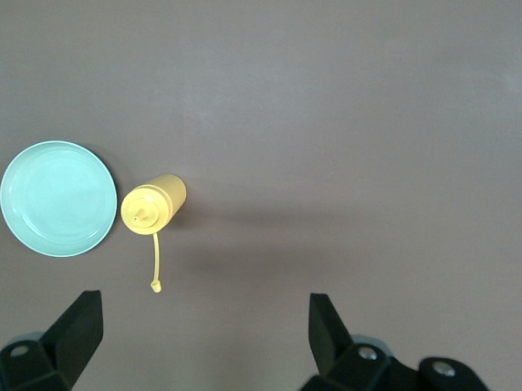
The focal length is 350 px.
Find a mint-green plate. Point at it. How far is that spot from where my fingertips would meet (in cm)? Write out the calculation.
Where the fingertips would meet: pixel (208, 302), depth ≈ 16.4 cm
Mint-green plate: pixel (58, 190), depth ≈ 60.6 cm
Ahead = object depth − fingertip depth = 60.6 − 16.4 = 44.2 cm
Right of the fingertips ≈ -28.8 cm
Down from the fingertips ≈ -3.0 cm
Total distance = √(ahead² + right² + down²) = √(44.2² + (-28.8)² + (-3.0)²) = 52.8 cm
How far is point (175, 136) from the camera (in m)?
0.60
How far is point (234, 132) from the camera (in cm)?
60.0
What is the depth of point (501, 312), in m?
0.62
